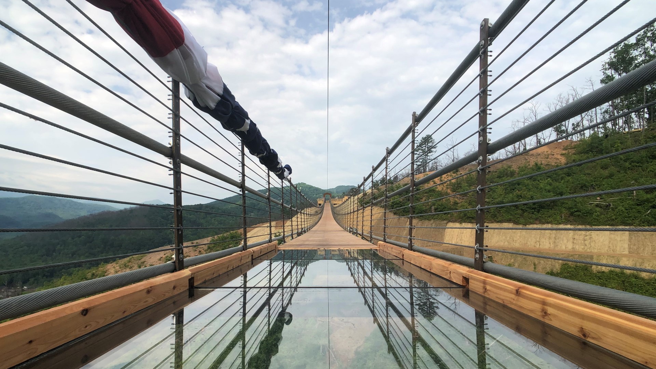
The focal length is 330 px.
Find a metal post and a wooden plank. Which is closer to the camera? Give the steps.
Metal post: at (481, 148), depth: about 173.6 cm
Wooden plank: at (419, 271), depth: about 222.3 cm
Compare the depths: 173.6 < 222.3
Answer: metal post
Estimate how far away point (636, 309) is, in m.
1.018
